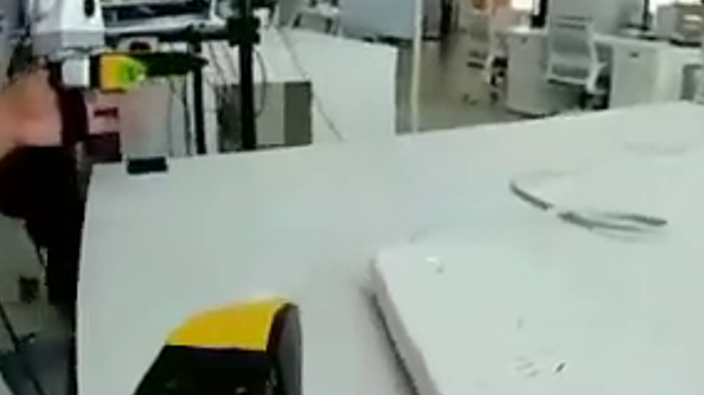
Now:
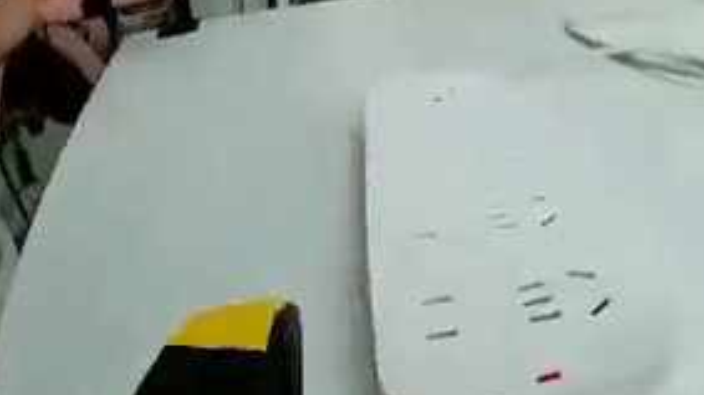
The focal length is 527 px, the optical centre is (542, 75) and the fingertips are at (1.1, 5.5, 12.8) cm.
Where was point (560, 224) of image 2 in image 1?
[572, 368]
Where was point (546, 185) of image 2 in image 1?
[551, 336]
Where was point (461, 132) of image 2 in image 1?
[471, 298]
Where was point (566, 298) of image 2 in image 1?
out of view
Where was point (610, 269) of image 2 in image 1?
[615, 394]
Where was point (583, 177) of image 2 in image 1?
[575, 327]
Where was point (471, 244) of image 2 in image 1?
[513, 388]
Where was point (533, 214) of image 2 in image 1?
[550, 363]
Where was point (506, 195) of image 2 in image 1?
[526, 348]
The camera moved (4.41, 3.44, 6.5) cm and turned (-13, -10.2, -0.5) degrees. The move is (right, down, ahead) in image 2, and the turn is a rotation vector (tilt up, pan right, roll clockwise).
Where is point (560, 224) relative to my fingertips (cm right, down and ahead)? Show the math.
Match in image 1: (572, 368)
Lens distortion: noticeable, but triangulation still works here
Without the rotation = (572, 368) rotated by (13, 10.2, 0.5) degrees = (659, 232)
Parallax in x = 659 − 560 = 99 px
Pixels from centre = 659 − 542 = 117 px
Depth = (focal length × move right − pixels from centre × move ahead) / parallax = (527 × 4.41 − 117 × 6.5) / 99 = (2324.07 − 760.5) / 99 = 1563.57 / 99 = 15.8 cm
Right of the camera = (x − centre x) × depth / focal length = (560 − 542) × 15.8 / 527 = 0.5 cm
Down from the camera = (y − centre y) × depth / focal length = (224 − 75) × 15.8 / 527 = 4.5 cm
From the fingertips = (right, down, depth) − fingertips = (0.5, 4.5, 15.8) − (1.1, 5.5, 12.8) = (-0.6, -1.0, 3.0) cm
Would the fingertips close on that exact spot? no
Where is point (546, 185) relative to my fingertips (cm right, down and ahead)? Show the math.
Match in image 1: (551, 336)
Lens distortion: noticeable, but triangulation still works here
Without the rotation = (551, 336) rotated by (13, 10.2, 0.5) degrees = (640, 203)
Parallax in x = 640 − 546 = 94 px
Pixels from centre = 640 − 542 = 98 px
Depth = (focal length × move right − pixels from centre × move ahead) / parallax = (527 × 4.41 − 98 × 6.5) / 94 = (2324.07 − 637) / 94 = 1687.07 / 94 = 17.9 cm
Right of the camera = (x − centre x) × depth / focal length = (546 − 542) × 17.9 / 527 = 0.1 cm
Down from the camera = (y − centre y) × depth / focal length = (185 − 75) × 17.9 / 527 = 3.7 cm
From the fingertips = (right, down, depth) − fingertips = (0.1, 3.7, 17.9) − (1.1, 5.5, 12.8) = (-1.0, -1.8, 5.1) cm
Would the fingertips close on that exact spot? no
